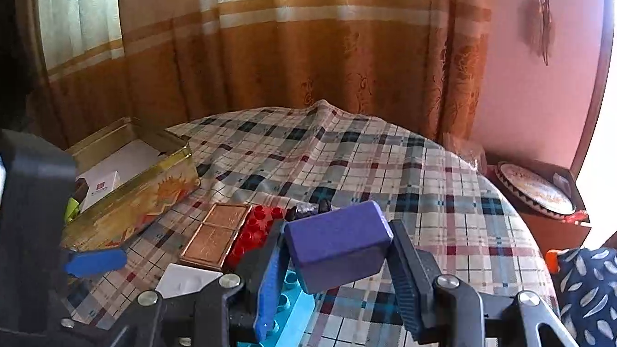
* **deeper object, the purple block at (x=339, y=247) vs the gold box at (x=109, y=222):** gold box
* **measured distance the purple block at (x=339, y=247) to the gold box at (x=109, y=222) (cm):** 22.5
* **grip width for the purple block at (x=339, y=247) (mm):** 37
